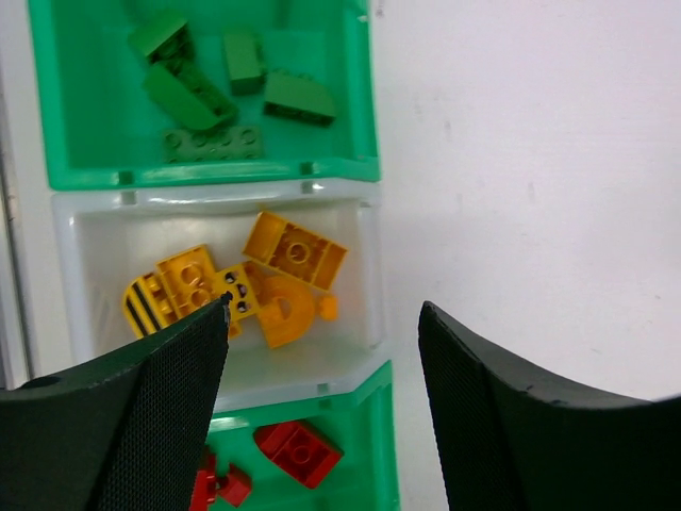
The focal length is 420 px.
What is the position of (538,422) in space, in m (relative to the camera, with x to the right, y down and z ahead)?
(0.029, 0.024, 0.060)

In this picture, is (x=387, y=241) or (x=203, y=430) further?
(x=387, y=241)

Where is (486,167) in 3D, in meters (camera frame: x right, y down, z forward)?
(0.116, -0.071, 0.327)

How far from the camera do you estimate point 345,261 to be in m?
0.282

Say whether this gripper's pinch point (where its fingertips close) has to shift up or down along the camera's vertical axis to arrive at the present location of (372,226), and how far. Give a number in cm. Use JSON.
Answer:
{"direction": "up", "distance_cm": 3.8}

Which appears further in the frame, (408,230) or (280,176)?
(408,230)

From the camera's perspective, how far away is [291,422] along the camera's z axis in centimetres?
28.8

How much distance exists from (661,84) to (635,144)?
5.6cm

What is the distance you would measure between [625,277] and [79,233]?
16.18 inches

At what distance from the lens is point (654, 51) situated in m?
0.350

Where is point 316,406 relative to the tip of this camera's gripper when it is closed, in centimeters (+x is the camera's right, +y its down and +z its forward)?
(-0.7, 6.5, 8.2)

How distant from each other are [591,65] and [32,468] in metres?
0.421

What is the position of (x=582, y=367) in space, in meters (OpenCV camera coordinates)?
(0.212, 0.096, 0.360)

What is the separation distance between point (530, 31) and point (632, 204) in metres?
0.171

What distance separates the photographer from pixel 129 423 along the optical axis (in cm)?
8.1

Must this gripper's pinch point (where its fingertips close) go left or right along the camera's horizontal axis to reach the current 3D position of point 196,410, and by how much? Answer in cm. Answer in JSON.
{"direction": "left", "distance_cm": 3.5}

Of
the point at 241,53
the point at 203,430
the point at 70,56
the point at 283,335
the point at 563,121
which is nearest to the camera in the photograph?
the point at 203,430

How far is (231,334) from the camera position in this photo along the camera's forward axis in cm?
26.9

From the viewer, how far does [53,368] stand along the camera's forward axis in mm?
279

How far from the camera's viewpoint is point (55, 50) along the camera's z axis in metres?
0.193

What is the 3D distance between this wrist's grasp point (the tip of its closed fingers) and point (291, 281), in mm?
139

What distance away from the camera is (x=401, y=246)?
0.318m

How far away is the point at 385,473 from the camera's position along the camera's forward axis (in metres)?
0.282

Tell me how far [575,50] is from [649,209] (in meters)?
0.151

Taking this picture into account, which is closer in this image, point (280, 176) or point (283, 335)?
point (280, 176)

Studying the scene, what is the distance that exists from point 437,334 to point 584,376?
31.4 centimetres

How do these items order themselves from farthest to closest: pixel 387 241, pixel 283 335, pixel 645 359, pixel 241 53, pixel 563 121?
1. pixel 645 359
2. pixel 563 121
3. pixel 387 241
4. pixel 283 335
5. pixel 241 53
